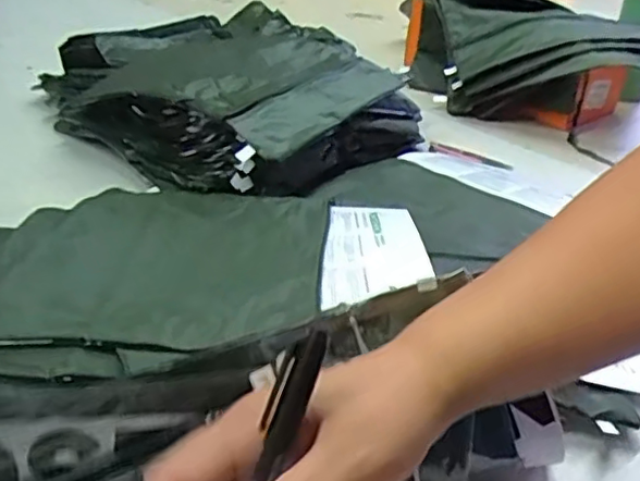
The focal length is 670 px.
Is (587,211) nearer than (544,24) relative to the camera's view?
Yes

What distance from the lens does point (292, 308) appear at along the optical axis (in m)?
0.41

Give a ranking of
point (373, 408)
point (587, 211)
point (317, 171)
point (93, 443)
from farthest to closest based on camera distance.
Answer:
point (317, 171) > point (587, 211) > point (93, 443) > point (373, 408)

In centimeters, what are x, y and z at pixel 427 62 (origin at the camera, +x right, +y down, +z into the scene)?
(17.6, -29.2, 110.7)

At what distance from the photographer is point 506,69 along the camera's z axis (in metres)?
0.93

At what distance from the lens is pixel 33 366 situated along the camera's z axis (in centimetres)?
37.1

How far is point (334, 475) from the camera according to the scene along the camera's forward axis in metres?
0.23

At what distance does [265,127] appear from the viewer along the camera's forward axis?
0.62 meters

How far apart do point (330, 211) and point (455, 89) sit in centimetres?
48.1

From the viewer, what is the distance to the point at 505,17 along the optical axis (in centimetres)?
98.3

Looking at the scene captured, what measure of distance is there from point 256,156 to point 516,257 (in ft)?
1.10

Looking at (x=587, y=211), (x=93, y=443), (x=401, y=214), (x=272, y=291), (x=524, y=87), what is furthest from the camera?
(x=524, y=87)

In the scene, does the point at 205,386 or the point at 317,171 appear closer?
the point at 205,386

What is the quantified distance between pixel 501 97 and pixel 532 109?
0.05 meters

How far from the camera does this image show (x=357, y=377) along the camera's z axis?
25.8 cm

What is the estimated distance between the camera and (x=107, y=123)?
2.251 feet

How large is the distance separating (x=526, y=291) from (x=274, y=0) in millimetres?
1422

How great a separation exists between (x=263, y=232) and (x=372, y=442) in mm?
305

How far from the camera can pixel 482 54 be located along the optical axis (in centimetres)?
95.6

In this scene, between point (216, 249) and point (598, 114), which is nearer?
point (216, 249)

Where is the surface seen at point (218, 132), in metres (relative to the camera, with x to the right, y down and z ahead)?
(-0.096, -0.102, 0.635)

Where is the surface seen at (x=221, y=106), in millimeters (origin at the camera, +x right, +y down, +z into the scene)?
(-94, -129, 648)

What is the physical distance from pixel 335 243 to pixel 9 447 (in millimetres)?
286
